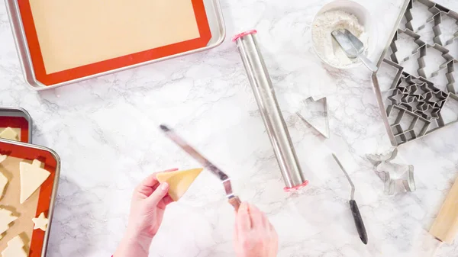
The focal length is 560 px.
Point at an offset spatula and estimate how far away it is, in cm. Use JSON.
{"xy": [354, 207], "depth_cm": 131.3}
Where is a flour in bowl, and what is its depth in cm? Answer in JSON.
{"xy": [329, 42], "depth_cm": 130.8}
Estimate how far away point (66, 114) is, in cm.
133.1
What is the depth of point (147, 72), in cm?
133.8
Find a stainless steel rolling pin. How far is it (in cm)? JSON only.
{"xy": [270, 110], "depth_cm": 126.3}
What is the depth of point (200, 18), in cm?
131.6
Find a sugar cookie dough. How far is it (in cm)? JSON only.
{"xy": [179, 181], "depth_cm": 123.4}
